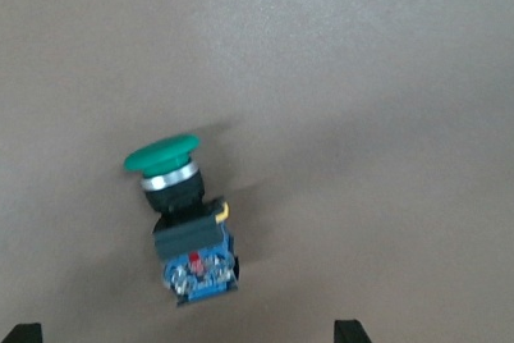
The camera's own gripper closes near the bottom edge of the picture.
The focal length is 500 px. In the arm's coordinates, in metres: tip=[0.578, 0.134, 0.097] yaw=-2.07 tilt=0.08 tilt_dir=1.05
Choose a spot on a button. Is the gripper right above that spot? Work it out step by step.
Button: at (184, 222)
Where the gripper would land: (209, 255)
Error right in the picture ≈ -0.011 m
Error up in the picture ≈ 0.017 m
Picture right, in the arm's axes = (cos(yaw), sin(yaw)) = (cos(-2.07), sin(-2.07)) = (-0.479, -0.878)
Picture up, in the arm's axes = (-sin(yaw), cos(yaw)) = (0.878, -0.479)
Move = error right × picture right + error up × picture up = -0.011 × (-0.479, -0.878) + 0.017 × (0.878, -0.479) = (0.020, 0.002) m
Target = tip + move = (0.578, 0.134) + (0.020, 0.002) = (0.598, 0.136) m
Length of the move = √(0.020² + 0.002²) = 0.02010 m
Lined up (within 0.02 m)? 0.02010 ≥ 0.02, so no
